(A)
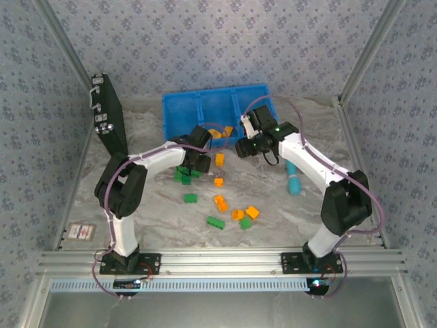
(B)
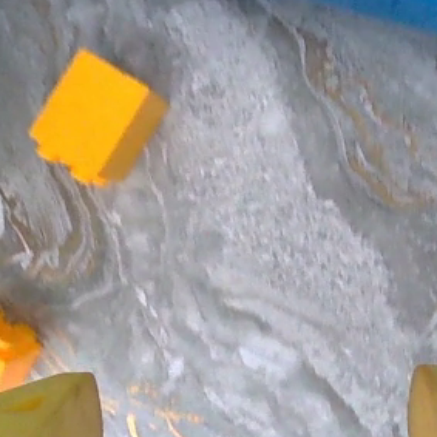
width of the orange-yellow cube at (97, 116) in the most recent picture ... 0.041 meters
